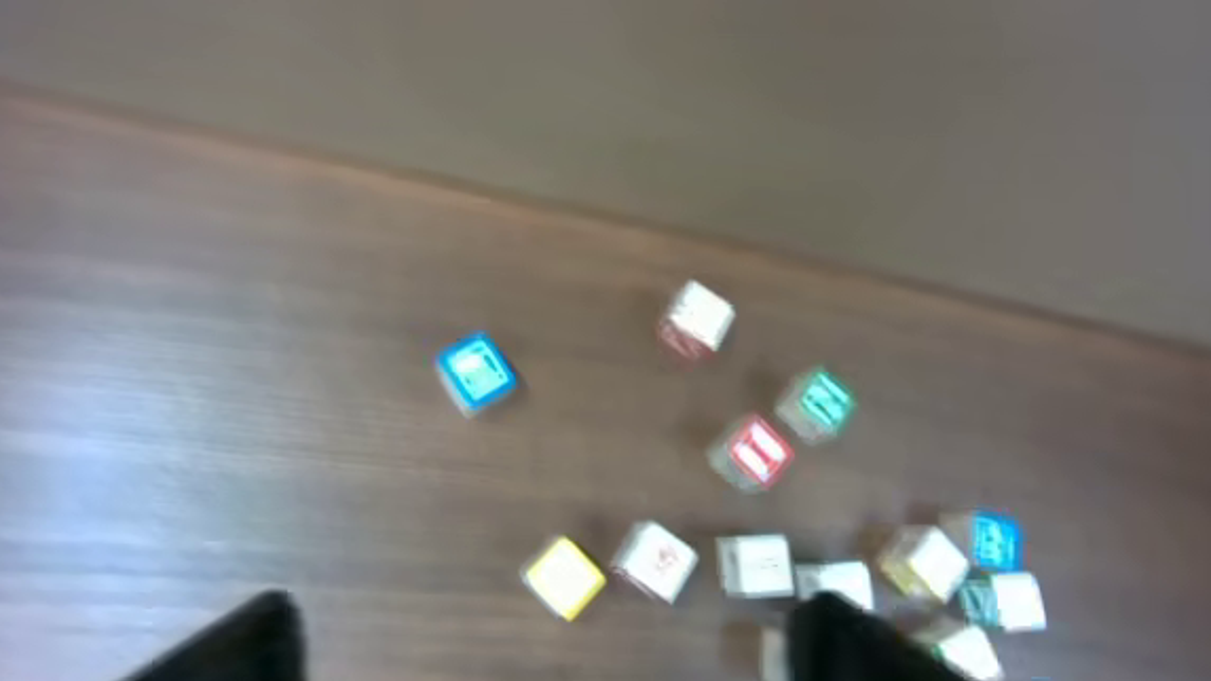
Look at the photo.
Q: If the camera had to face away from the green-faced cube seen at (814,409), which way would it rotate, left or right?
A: left
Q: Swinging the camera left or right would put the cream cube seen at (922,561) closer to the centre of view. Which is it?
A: right
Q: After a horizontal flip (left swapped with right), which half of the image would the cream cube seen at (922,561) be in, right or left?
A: left
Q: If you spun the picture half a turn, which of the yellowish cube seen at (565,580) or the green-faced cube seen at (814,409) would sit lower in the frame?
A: the green-faced cube
